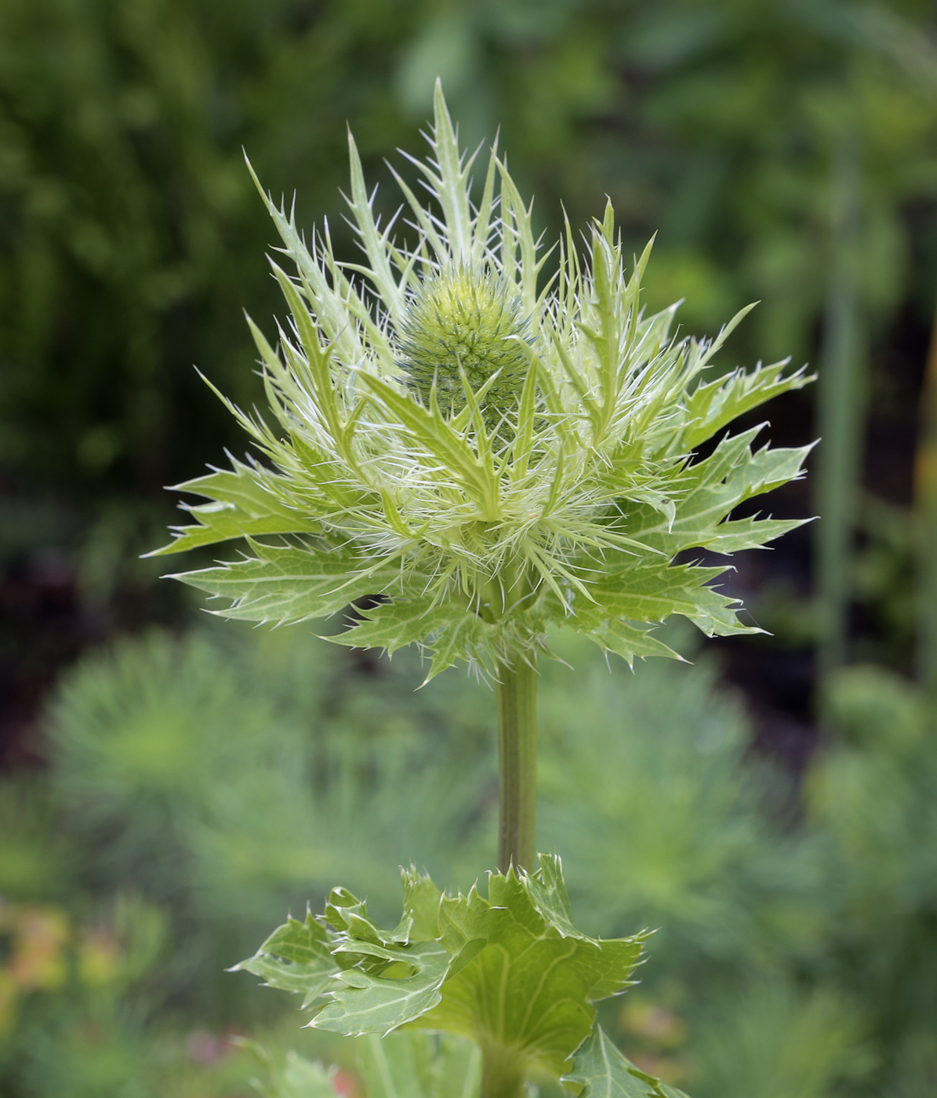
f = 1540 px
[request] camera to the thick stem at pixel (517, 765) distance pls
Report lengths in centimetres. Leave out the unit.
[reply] 26.1
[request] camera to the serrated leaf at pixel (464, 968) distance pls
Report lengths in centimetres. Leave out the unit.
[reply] 25.8
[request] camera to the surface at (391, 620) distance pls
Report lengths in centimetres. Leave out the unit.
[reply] 25.6
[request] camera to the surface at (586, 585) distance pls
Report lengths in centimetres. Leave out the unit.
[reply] 26.1
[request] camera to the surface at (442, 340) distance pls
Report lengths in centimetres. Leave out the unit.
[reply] 25.8
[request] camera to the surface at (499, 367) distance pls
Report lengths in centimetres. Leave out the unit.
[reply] 25.8
